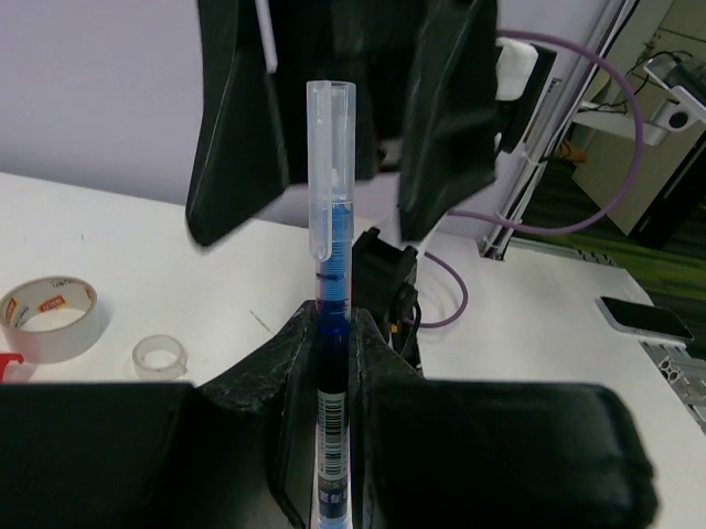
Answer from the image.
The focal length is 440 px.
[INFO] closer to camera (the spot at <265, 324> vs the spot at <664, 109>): The spot at <265, 324>
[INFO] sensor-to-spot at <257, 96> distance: 6.4 inches
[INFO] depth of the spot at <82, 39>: 23.2 inches
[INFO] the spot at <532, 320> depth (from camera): 26.3 inches
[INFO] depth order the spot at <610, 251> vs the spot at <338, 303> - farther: The spot at <610, 251>
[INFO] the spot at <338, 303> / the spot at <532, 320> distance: 24.7 inches
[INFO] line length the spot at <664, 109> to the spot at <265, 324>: 26.4 inches
